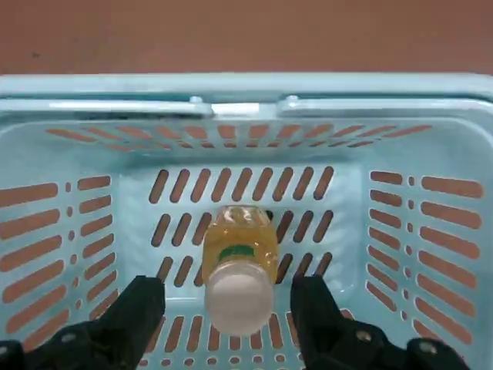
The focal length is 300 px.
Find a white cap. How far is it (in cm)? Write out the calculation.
Pixel: (239, 288)
Opposite edges: (239, 261), (239, 335)
Size in the image = 335 - 261 = 74 px
True size ≈ 4.0 cm
Depth = focal length · true size / size in the image = 300 · 4.0 / 74 = 16.2 cm
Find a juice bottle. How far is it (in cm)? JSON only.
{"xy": [240, 240], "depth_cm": 21.7}
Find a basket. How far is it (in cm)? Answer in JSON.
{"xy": [368, 166], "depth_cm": 30.3}
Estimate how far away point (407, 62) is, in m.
0.31
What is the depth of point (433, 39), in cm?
30.9
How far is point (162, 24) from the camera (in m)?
0.30
